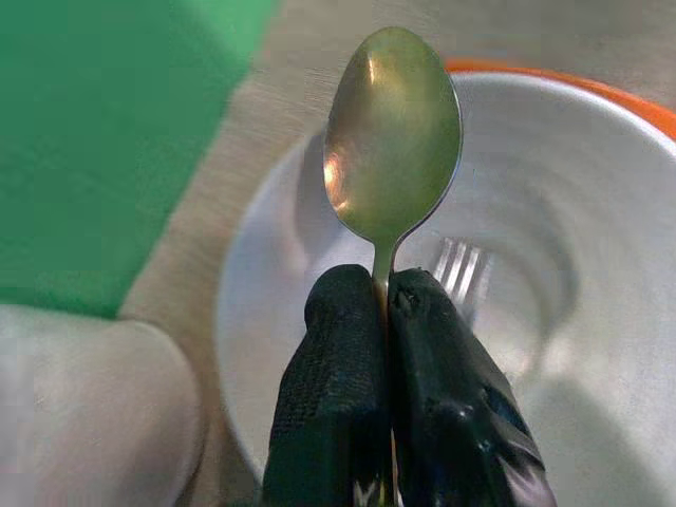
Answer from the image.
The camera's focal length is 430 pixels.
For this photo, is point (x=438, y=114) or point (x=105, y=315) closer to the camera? Point (x=438, y=114)
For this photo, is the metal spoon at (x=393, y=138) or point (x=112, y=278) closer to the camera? The metal spoon at (x=393, y=138)
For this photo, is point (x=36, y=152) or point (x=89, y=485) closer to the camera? Point (x=89, y=485)
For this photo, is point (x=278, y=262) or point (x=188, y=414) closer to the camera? Point (x=278, y=262)
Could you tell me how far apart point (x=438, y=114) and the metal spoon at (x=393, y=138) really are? 13 mm
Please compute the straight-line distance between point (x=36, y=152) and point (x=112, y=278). 83 mm
